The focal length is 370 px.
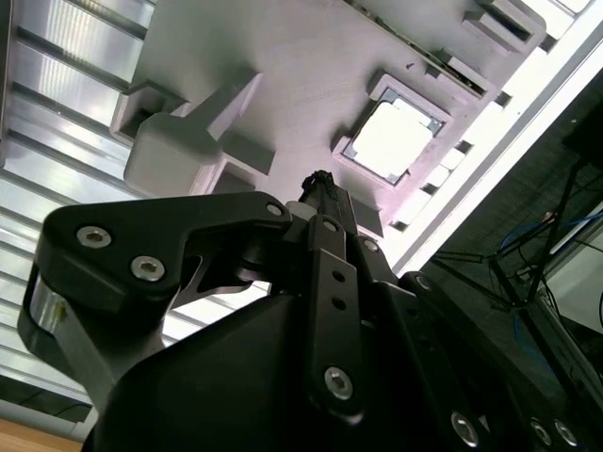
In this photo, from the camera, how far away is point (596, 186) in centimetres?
116.3

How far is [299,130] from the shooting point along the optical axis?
26.8cm

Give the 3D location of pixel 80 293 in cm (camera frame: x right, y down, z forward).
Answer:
(-4.2, 1.3, 7.0)

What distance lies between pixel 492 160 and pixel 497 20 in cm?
10.4

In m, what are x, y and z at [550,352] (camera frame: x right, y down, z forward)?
(0.587, 0.304, 0.865)

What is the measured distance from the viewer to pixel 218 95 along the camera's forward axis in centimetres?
18.1

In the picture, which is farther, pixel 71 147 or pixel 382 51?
pixel 71 147

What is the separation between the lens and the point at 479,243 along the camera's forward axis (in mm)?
1311

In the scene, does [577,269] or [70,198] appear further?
[577,269]

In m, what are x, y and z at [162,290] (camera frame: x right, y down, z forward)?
(-0.026, 0.013, 0.071)

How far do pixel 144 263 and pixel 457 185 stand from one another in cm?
26.8

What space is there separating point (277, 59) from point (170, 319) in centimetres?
27.8

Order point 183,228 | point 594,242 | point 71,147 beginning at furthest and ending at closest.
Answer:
point 594,242 > point 71,147 > point 183,228

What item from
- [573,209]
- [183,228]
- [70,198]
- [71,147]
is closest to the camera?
[183,228]

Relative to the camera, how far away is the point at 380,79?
235 mm

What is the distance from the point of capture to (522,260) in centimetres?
127.4

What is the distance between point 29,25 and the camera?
0.25 meters

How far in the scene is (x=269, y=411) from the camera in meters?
0.06

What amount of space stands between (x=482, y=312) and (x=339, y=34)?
1461 millimetres

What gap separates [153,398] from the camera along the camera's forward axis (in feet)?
0.18

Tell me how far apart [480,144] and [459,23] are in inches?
3.42

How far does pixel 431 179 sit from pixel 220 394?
263 millimetres

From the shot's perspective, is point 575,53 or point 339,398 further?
point 575,53
